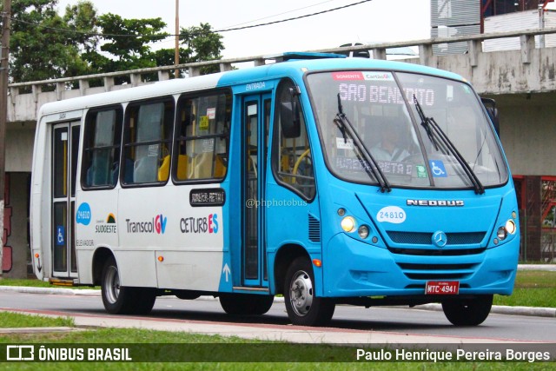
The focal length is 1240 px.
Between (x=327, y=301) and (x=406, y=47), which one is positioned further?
(x=406, y=47)

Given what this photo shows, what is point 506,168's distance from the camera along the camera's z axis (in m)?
14.8

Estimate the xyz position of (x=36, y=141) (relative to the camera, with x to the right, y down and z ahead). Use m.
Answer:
(-3.96, -0.73, 20.42)

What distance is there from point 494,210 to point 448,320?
209cm

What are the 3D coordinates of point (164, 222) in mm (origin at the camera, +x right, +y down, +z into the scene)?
(-1536, 506, 16844)

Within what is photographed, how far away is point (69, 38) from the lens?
6900cm

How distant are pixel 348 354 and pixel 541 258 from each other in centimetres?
4549

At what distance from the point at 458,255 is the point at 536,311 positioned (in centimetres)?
618

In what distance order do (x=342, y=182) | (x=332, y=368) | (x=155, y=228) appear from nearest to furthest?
(x=332, y=368) → (x=342, y=182) → (x=155, y=228)

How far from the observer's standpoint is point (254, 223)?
49.4 feet

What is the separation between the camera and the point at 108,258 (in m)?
18.4

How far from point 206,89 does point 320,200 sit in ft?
10.8

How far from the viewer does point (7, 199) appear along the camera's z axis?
46.8 metres

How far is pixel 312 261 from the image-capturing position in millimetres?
13734

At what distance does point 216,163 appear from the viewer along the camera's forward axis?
1576cm

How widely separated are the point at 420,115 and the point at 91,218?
20.5 ft

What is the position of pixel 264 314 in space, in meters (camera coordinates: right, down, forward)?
(-0.20, 1.96, 18.84)

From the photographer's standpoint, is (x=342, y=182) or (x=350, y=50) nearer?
(x=342, y=182)

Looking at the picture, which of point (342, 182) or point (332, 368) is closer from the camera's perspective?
point (332, 368)

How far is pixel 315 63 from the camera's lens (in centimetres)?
1450

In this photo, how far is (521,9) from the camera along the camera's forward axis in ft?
219

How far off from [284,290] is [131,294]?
14.1ft

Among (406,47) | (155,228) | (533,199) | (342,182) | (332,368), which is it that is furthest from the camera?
(533,199)
